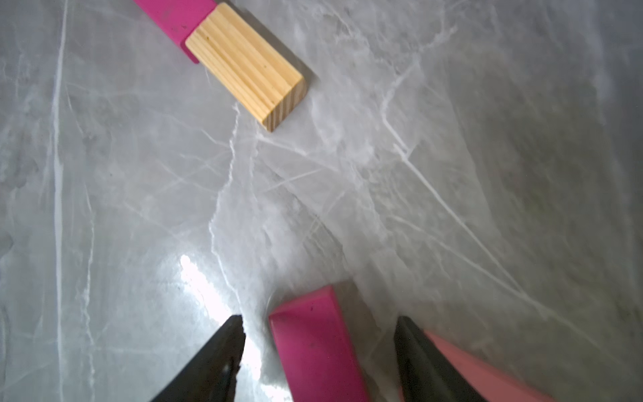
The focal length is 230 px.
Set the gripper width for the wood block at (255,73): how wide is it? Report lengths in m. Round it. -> Something like 0.03m.
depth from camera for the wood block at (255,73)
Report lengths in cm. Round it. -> The depth is 11cm.
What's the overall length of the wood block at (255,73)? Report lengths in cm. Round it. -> Maybe 6cm.
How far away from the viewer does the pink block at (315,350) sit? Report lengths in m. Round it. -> It's roughly 0.09m from the lens.
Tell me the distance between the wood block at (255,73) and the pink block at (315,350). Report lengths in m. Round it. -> roughly 0.12m
